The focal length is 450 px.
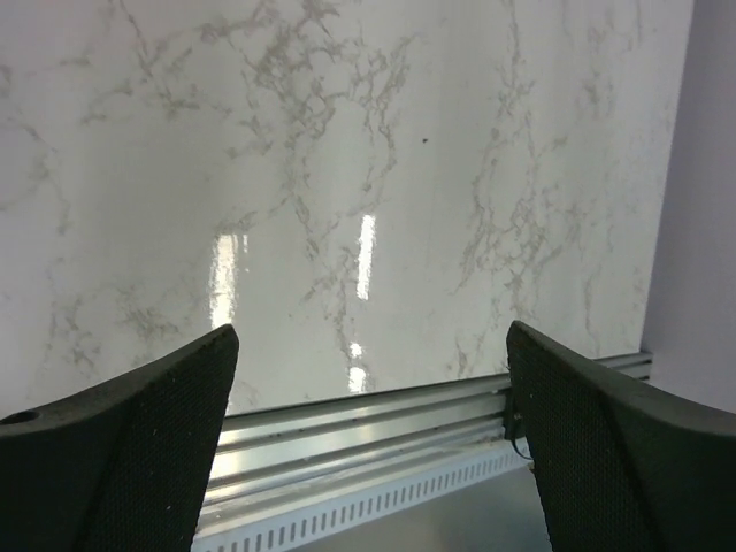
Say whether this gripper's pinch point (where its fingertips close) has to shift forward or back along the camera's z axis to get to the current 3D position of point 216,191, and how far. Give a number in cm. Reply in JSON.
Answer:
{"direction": "forward", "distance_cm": 18.8}

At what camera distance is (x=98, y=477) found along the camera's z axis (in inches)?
2.99

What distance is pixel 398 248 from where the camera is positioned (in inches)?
17.48

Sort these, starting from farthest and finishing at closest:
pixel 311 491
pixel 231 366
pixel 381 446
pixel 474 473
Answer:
1. pixel 474 473
2. pixel 381 446
3. pixel 311 491
4. pixel 231 366

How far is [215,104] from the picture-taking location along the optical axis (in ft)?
1.077

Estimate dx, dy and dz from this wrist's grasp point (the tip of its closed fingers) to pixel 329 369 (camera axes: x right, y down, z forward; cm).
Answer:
(-4.0, 6.6, 26.8)

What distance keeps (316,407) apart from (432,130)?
0.291 meters

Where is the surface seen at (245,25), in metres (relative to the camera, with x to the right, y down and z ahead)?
(-0.096, -0.188, 0.333)

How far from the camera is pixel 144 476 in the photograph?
0.091 meters

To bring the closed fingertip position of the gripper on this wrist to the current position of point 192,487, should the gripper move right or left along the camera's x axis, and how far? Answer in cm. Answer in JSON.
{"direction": "left", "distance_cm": 4.5}

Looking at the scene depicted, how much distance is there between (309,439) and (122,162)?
0.904 feet

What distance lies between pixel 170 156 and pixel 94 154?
1.83 inches

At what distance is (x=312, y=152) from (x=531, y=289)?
0.344m

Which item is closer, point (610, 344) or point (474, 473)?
point (474, 473)

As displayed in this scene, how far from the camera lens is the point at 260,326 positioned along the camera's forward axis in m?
0.373

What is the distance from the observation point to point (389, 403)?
46.5 centimetres

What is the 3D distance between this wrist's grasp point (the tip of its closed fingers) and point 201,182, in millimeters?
238

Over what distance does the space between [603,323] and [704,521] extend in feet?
2.311

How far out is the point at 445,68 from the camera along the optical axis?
0.446 m

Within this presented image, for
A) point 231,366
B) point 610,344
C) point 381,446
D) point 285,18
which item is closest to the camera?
point 231,366

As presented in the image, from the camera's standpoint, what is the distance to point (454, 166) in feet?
1.547

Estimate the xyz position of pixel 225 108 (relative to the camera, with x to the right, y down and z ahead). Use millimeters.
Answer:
(-111, -126, 333)

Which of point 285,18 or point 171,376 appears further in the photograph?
point 285,18

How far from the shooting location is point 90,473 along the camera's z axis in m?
0.074

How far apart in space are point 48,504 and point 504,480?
62.3cm

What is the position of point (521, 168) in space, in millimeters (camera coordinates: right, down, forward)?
(174, -129, 532)

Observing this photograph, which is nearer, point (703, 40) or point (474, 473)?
point (474, 473)
